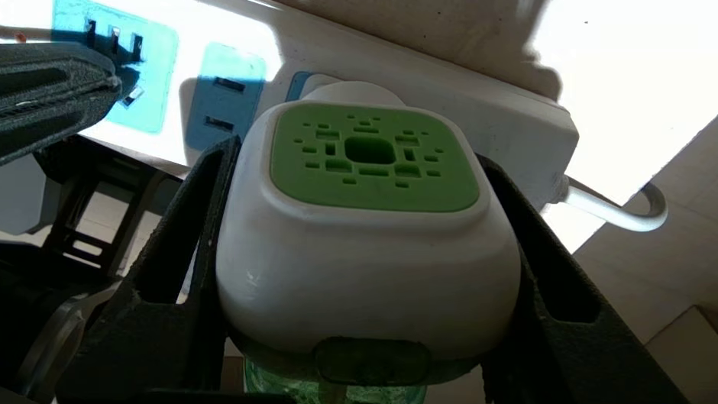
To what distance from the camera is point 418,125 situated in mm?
98

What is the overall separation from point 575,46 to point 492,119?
0.039 metres

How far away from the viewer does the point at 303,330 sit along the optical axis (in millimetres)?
76

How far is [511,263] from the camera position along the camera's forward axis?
83 millimetres

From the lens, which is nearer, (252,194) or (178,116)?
(252,194)

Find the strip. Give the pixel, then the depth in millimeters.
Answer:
[200, 8], 136 millimeters

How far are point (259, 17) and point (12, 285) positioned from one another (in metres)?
0.355

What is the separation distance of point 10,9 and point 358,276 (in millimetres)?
138

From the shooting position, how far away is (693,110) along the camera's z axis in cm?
16.9

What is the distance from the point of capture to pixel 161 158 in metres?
0.162

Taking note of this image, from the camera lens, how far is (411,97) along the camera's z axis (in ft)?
0.480

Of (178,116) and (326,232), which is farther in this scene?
(178,116)

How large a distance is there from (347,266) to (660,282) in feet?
4.552

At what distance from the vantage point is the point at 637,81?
0.164 m

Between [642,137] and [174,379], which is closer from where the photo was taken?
[174,379]

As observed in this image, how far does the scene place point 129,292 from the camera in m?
0.077

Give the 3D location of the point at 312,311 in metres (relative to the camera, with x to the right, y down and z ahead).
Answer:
(-0.007, 0.016, 0.075)

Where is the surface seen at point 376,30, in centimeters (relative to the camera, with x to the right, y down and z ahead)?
(0.5, -5.4, 15.6)
